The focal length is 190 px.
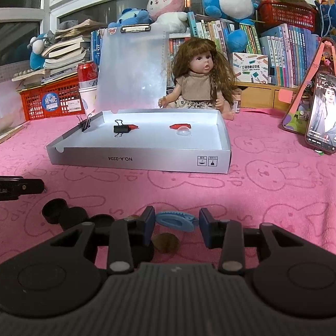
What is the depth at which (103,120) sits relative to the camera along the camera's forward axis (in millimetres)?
483

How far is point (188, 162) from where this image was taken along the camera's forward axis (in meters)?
0.254

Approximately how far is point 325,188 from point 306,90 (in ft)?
0.834

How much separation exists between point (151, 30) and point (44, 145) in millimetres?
470

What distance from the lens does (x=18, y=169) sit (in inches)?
11.69

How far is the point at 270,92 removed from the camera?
516 mm

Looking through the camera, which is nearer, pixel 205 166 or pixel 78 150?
pixel 205 166

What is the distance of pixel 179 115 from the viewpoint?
1.466 ft

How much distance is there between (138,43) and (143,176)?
1.609 ft

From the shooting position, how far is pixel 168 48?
0.516 meters

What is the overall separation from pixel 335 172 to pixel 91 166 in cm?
41.2

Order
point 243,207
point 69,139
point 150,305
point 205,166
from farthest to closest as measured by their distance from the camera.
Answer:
1. point 69,139
2. point 205,166
3. point 243,207
4. point 150,305

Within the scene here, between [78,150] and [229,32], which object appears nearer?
[78,150]

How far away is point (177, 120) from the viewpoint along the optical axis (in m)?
0.449

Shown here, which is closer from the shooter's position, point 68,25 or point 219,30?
point 219,30

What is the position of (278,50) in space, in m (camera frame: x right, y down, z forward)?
(0.350, -0.375, 0.455)

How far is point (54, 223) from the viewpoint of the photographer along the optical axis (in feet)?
0.603

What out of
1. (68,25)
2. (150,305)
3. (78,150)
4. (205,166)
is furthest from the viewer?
(68,25)

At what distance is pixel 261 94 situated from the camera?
20.73 inches

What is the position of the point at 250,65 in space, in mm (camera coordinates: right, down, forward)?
(254, -319, 502)

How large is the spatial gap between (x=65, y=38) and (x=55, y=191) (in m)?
0.656

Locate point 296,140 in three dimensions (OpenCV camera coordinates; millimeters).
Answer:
(281, -60, 352)

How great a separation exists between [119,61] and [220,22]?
14.37 inches
